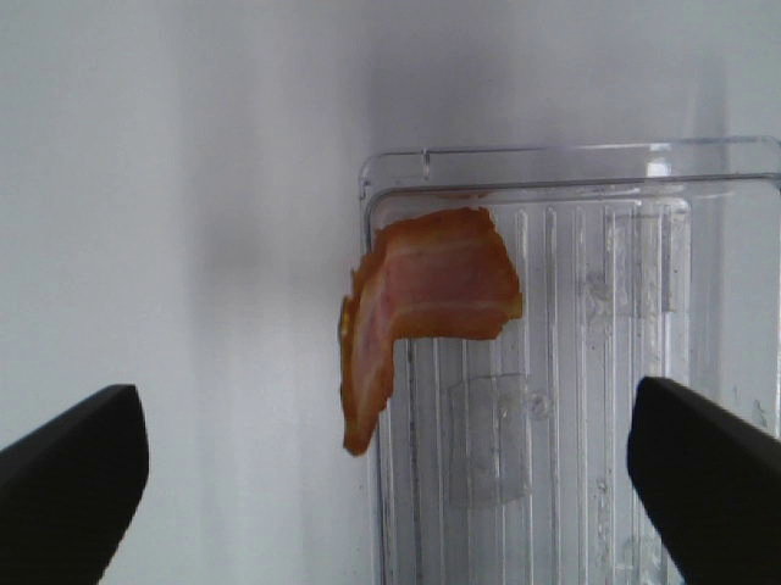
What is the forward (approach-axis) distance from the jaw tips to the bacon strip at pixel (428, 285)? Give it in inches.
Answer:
4.2 inches
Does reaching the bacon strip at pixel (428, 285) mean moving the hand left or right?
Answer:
right
